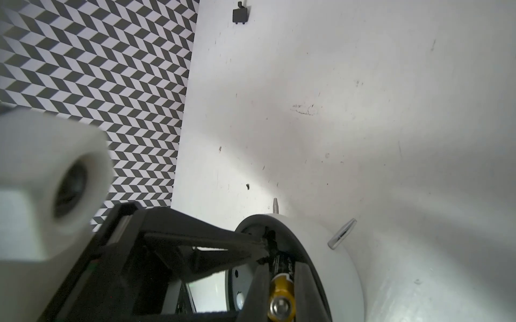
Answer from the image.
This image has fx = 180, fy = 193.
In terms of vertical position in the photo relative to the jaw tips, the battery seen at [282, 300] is further down.
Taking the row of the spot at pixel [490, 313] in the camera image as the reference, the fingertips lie above it.
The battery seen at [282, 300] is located 19mm from the end effector's fingertips.
